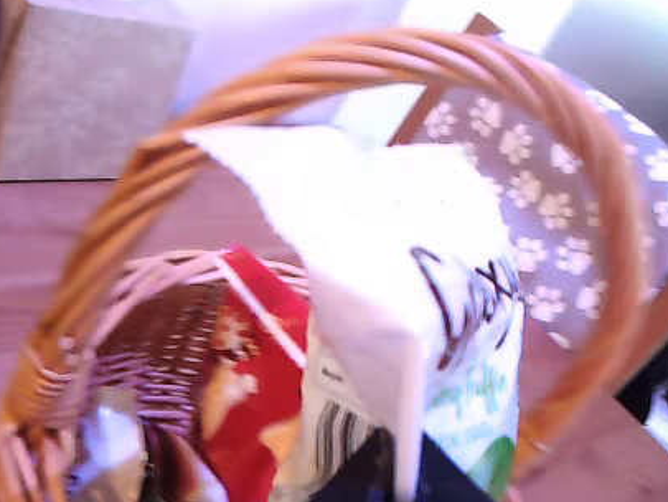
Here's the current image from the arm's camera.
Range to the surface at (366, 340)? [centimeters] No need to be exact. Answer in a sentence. The z-distance from the camera to the surface at (366, 340) is 12 centimeters.
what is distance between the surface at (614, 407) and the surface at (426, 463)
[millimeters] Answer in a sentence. The actual distance between the surface at (614, 407) and the surface at (426, 463) is close to 535 millimeters.
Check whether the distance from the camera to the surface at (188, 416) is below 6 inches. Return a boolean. false
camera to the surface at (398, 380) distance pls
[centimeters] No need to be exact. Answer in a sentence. From the viewpoint of this photo, the surface at (398, 380) is 11 centimeters away.
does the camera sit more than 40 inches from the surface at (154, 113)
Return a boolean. false
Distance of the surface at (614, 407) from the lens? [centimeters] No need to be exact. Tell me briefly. The surface at (614, 407) sits 59 centimeters from the camera.
